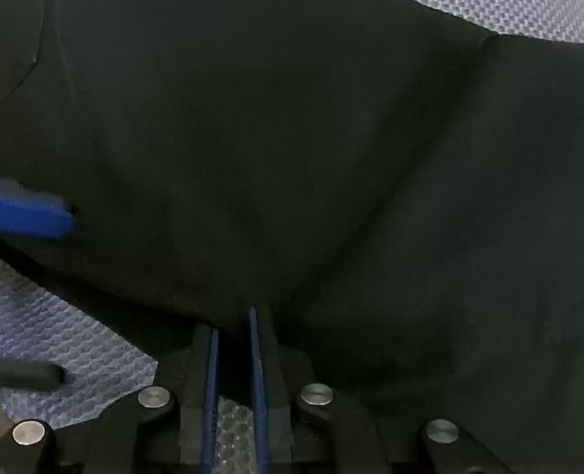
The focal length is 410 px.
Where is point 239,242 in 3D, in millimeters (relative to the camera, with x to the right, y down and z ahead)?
(-20, 2, 158)

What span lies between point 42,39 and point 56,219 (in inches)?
6.42

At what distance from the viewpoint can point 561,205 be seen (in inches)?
5.68

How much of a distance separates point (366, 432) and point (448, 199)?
0.337 feet

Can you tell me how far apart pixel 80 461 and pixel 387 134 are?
0.517 ft

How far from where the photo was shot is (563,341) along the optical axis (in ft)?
0.422

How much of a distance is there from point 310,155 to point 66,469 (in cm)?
14.3

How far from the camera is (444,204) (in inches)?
5.88

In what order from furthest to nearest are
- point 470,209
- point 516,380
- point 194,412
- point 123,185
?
1. point 123,185
2. point 470,209
3. point 516,380
4. point 194,412

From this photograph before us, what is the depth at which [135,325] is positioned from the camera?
0.503ft

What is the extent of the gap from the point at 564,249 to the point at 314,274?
0.104 m

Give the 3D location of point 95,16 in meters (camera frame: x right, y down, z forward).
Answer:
(-0.122, -0.141, 0.210)

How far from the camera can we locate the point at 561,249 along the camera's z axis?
138mm

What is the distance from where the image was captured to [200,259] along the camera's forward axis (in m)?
0.156

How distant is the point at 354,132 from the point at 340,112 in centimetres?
1.2

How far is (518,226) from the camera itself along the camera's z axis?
144 millimetres

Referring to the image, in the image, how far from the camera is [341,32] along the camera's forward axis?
0.187m

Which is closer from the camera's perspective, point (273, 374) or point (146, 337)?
point (273, 374)

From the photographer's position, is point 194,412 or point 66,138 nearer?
point 194,412

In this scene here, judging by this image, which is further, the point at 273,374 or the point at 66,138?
the point at 66,138

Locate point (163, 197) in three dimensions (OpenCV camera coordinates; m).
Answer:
(-0.055, -0.017, 0.167)

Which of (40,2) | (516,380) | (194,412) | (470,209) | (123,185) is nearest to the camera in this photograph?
(194,412)

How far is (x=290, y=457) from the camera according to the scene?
0.072 metres
